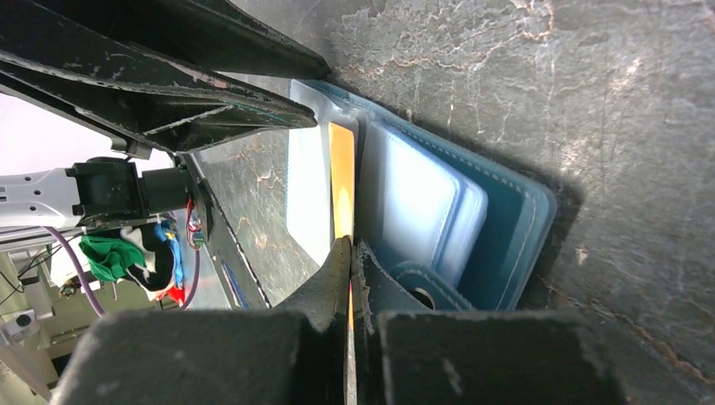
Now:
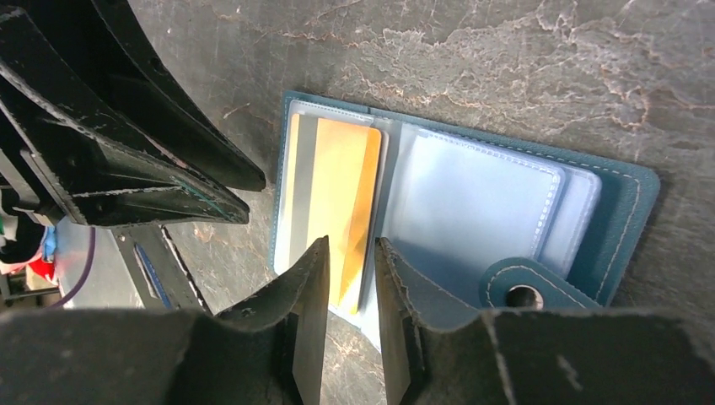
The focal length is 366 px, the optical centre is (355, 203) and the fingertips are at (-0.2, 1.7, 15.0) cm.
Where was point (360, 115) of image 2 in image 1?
[342, 99]
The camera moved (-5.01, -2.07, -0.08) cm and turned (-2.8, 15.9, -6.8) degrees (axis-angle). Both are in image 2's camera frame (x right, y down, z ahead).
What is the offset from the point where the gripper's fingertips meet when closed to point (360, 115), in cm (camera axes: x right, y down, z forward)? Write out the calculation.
Match in image 1: (342, 99)
Lens distortion: small
Corrected for the turn = (342, 99) rotated by (2.8, -15.9, 6.8) degrees = (250, 67)
Disparity in x = 250 − 360 = -110 px
Pixels from centre = 250 − 355 = -105 px
Depth = (focal length × move right − pixels from centre × move ahead) / disparity = (366 × (-5.01) − (-105) × (-0.08)) / (-110) = (-1833.66 − 8.4) / (-110) = -1842.06 / (-110) = 16.7 cm
Right of the camera = (x − centre x) × depth / focal length = (360 − 355) × 16.7 / 366 = 0.2 cm
Down from the camera = (y − centre y) × depth / focal length = (115 − 203) × 16.7 / 366 = -4.0 cm
Offset = (right, down, depth) − fingertips = (0.2, -4.0, 16.7) − (-0.2, 1.7, 15.0) = (0.4, -5.7, 1.7) cm
Would closing now pinch that exact spot? no
